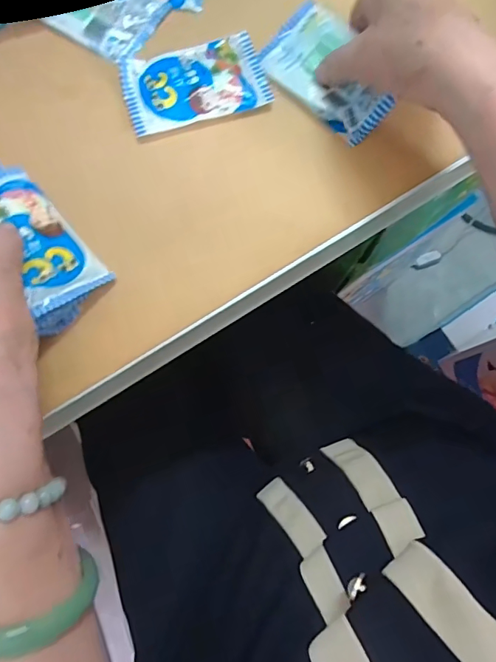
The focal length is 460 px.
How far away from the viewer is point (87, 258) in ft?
0.98

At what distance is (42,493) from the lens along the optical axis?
225mm

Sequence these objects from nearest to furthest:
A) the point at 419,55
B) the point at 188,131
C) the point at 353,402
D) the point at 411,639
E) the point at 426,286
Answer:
the point at 411,639, the point at 419,55, the point at 188,131, the point at 353,402, the point at 426,286

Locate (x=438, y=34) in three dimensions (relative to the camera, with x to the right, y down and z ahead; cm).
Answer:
(10.6, -16.5, 25.8)

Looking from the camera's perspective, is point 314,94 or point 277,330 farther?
point 277,330

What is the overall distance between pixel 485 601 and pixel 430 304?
887 millimetres

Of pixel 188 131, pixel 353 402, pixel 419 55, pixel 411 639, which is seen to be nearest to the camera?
pixel 411 639

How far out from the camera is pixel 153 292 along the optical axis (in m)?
0.31

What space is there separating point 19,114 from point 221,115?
147mm

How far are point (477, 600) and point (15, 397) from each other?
22.8 cm

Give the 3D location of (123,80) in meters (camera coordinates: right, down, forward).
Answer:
(-0.091, -0.182, 0.339)

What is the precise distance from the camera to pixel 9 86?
0.34 m

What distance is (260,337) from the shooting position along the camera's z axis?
55.0cm

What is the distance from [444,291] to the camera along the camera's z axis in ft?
3.33

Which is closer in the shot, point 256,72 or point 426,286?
point 256,72

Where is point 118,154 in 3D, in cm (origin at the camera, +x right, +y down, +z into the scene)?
(-9.2, -12.5, 32.9)

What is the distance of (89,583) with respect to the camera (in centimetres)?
25.3

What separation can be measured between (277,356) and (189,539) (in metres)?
0.22

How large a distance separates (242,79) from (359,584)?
34.1 centimetres

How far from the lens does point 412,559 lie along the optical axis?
0.24m

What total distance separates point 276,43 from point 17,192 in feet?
0.72

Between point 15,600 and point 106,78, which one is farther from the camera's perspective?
point 106,78

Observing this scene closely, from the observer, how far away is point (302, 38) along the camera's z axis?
1.141 feet
